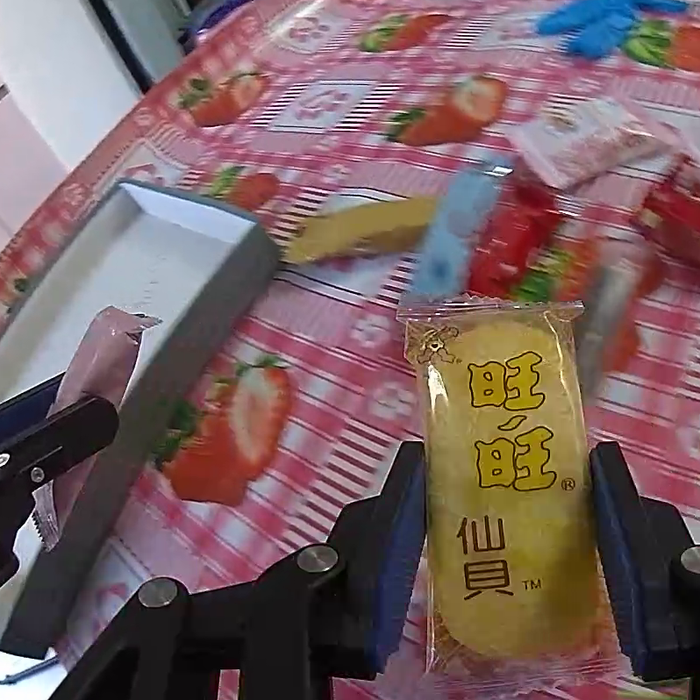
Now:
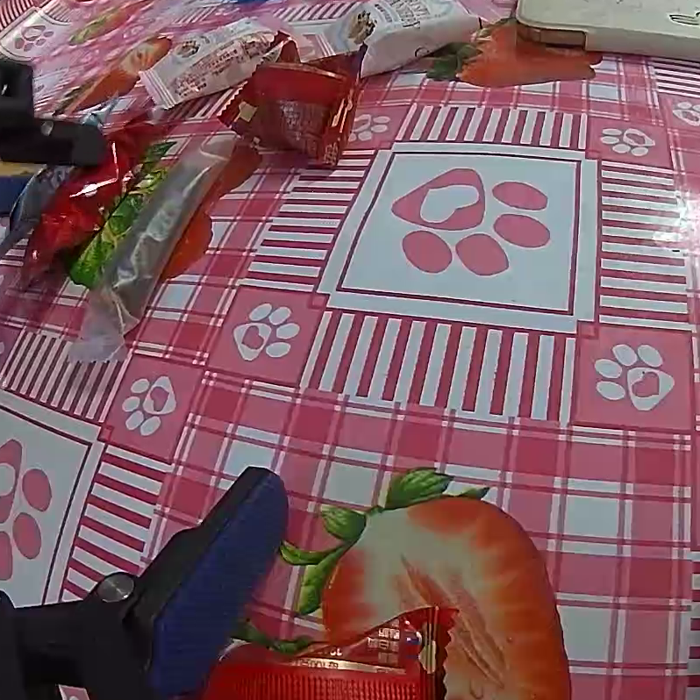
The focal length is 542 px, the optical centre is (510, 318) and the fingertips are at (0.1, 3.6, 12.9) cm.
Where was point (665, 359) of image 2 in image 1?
out of view
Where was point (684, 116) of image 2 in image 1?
out of view
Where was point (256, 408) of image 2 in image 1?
out of view
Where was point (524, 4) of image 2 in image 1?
out of view
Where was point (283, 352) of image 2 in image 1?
out of view
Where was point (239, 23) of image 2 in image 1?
[592, 91]
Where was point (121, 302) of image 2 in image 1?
[580, 393]
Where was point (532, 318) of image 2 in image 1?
out of view
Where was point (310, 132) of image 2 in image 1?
out of view
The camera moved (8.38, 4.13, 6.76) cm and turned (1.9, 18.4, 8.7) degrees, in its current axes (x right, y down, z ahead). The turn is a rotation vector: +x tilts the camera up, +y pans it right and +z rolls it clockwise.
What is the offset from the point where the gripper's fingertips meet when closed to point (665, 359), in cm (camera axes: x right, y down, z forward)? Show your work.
Match in image 1: out of view, so can't triangulate
Depth ≈ 13.3 cm
Right of the camera = (x - centre x) · depth / focal length = (665 - 510) · 13.3 / 542 = 3.8 cm
Down from the camera = (y - centre y) · depth / focal length = (359 - 318) · 13.3 / 542 = 1.0 cm
Offset = (right, down, depth) - fingertips = (3.8, 1.0, 13.3) - (0.1, 3.6, 12.9) = (3.7, -2.6, 0.4) cm
Between the fingers? no
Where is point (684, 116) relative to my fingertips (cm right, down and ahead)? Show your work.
Match in image 1: out of view, so can't triangulate
Depth ≈ 19.7 cm
Right of the camera ≈ 6.9 cm
Down from the camera ≈ -8.0 cm
Offset = (right, down, depth) - fingertips = (6.9, -8.0, 19.7) - (0.1, 3.6, 12.9) = (6.8, -11.6, 6.8) cm
Between the fingers? no
